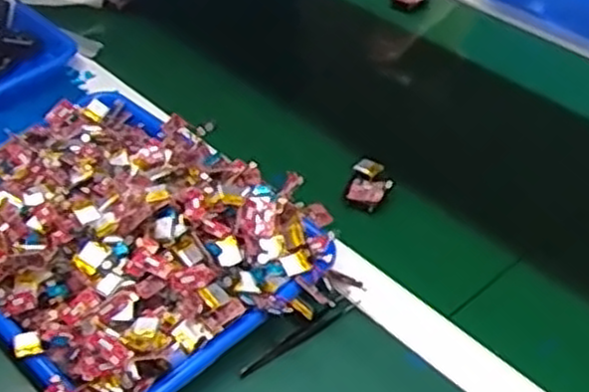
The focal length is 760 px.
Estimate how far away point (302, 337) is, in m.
0.59
